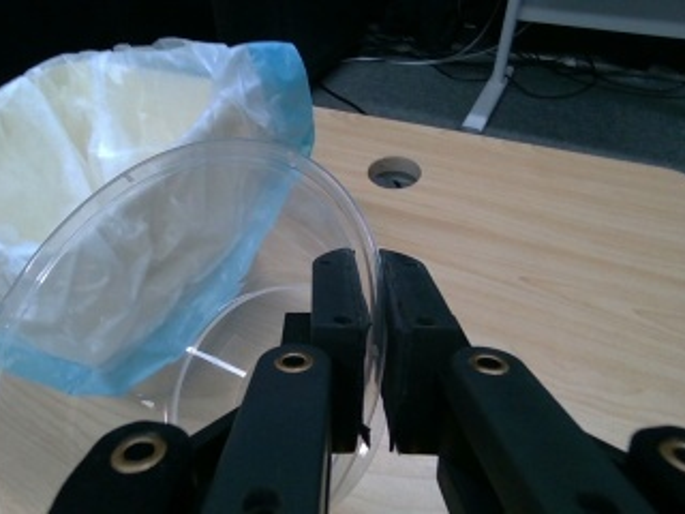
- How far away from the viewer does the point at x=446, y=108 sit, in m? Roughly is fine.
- 1.74 m
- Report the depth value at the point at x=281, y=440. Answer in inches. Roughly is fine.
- 2 in
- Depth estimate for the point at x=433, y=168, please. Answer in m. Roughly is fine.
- 0.44 m
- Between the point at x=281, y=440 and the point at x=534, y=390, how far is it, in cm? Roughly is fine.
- 4 cm
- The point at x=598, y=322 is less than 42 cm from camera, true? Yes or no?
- yes
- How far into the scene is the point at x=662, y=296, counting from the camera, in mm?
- 332 mm
